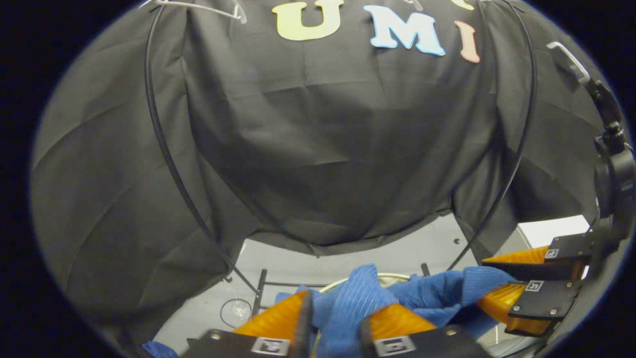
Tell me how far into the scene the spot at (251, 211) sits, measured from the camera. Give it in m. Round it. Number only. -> 1.09
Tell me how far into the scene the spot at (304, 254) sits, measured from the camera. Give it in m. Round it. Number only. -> 1.17
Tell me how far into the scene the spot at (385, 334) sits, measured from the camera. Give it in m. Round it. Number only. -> 0.07
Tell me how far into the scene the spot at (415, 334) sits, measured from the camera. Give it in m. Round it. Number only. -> 0.06
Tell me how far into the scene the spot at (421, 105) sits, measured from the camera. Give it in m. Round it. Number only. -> 0.72
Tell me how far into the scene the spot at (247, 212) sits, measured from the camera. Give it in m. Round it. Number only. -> 1.09
